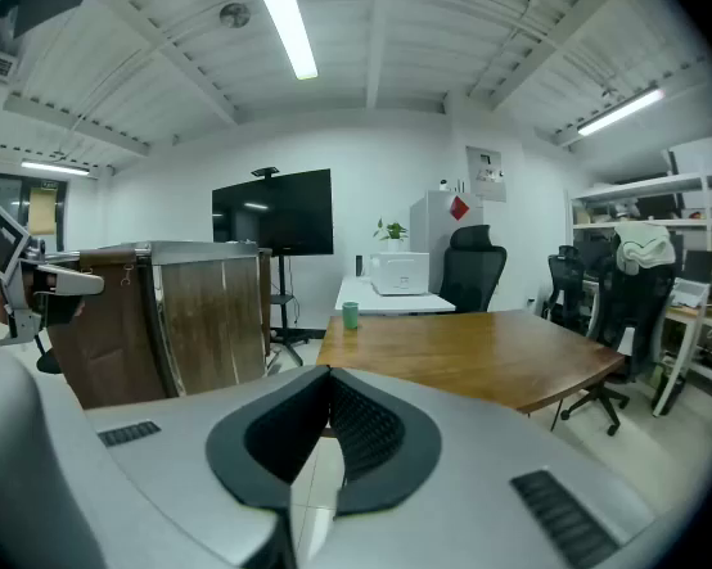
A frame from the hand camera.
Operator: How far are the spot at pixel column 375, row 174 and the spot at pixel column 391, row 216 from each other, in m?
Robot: 0.5 metres
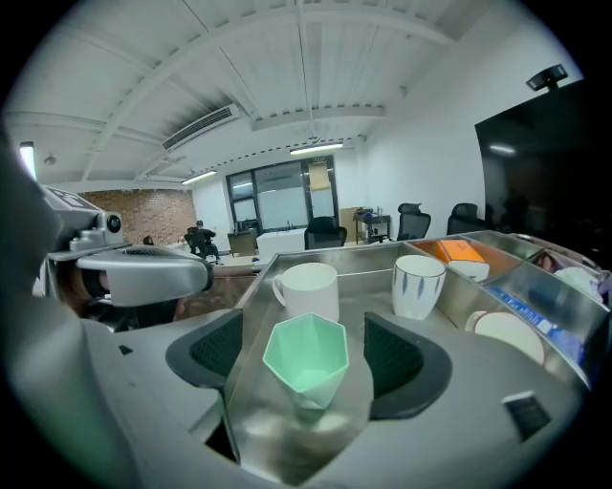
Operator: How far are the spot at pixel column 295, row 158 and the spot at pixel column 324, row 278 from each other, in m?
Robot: 4.3 metres
